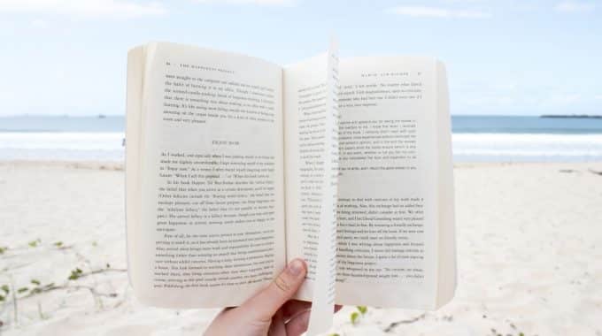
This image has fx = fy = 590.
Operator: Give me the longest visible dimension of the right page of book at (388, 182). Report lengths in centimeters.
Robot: about 20 centimetres
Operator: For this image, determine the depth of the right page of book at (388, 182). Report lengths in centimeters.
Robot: about 47 centimetres
